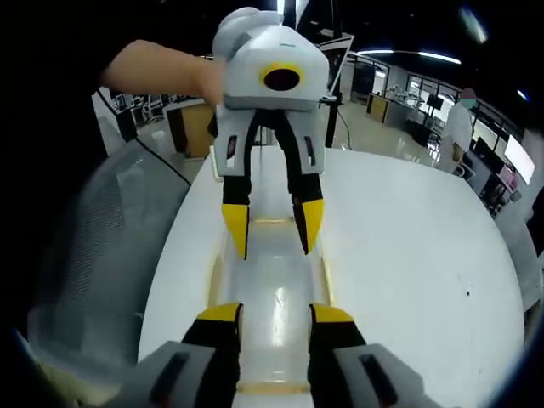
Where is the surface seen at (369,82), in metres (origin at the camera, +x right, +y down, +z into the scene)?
(2.864, -4.084, 3.560)

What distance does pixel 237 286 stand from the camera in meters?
0.225

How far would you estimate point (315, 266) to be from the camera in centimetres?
24.7

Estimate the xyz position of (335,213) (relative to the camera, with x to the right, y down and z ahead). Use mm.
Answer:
(115, -10, 318)

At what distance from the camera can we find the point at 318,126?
0.461ft

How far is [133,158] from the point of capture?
244 mm

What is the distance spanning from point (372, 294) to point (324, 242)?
0.113 m

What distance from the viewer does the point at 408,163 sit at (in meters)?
0.502

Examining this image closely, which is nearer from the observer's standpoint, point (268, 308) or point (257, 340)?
point (257, 340)

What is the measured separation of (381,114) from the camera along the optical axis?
3.306 meters

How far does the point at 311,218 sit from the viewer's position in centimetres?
15.5

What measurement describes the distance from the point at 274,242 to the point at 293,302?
98 millimetres

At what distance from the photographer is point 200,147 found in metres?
1.861

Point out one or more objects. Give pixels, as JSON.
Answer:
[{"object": "chair", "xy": [102, 239]}, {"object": "person", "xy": [459, 119]}]

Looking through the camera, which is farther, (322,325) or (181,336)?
(181,336)

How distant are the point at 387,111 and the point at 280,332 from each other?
4.846 metres

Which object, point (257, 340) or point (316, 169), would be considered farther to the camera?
point (257, 340)

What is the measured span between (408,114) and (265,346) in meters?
5.225
